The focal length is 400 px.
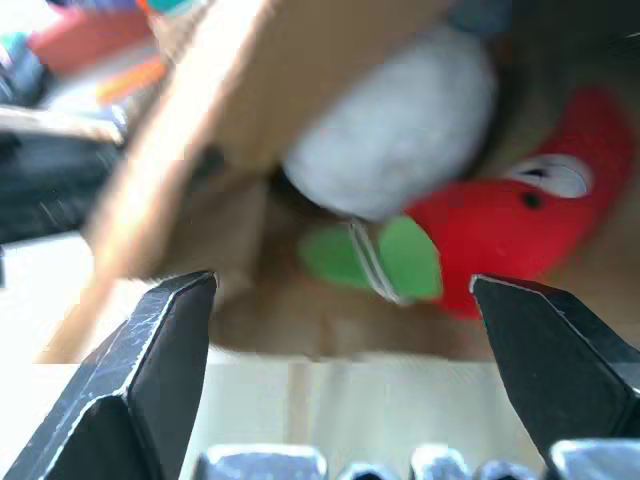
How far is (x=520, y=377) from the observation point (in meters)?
0.08

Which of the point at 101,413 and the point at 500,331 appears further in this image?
the point at 500,331

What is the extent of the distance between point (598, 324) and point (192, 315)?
0.08 metres

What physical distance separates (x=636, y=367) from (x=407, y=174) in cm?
11.2

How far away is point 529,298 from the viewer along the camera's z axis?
81mm

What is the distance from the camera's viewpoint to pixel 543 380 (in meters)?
0.08

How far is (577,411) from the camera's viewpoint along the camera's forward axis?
0.07m

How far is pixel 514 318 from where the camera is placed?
0.09 meters

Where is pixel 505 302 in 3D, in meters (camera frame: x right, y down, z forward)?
(0.044, 0.014, 0.090)

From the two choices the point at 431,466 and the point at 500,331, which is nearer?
the point at 431,466

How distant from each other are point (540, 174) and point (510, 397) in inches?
3.76

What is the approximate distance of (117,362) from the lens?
2.44 inches

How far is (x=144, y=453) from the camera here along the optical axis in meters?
0.06

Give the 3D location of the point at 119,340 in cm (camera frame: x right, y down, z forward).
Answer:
(-3.3, 1.7, 6.6)

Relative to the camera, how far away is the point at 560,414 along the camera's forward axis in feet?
0.24

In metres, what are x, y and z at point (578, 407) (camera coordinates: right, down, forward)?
(0.046, 0.029, 0.067)

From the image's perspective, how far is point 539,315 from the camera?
7.7 centimetres

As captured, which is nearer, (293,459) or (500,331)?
(293,459)

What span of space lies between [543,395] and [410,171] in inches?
4.09
